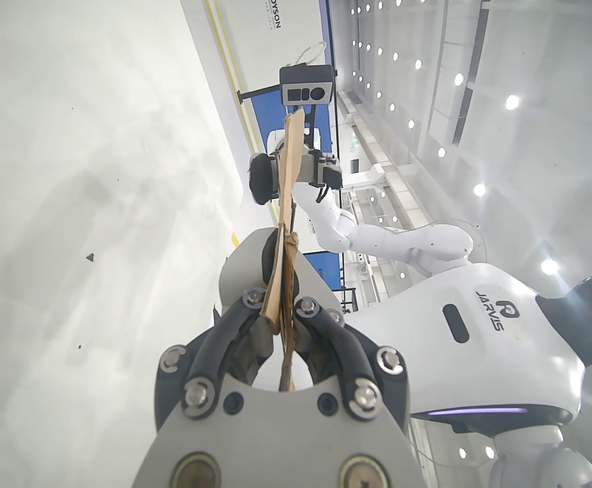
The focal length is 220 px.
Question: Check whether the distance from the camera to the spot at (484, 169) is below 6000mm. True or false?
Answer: true

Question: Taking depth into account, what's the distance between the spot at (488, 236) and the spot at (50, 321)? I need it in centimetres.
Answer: 560.7cm

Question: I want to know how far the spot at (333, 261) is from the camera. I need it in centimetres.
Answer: 377.5cm

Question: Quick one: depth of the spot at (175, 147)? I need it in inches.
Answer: 14.8in

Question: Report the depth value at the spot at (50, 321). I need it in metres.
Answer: 0.170m

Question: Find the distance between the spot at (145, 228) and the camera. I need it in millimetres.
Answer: 292mm

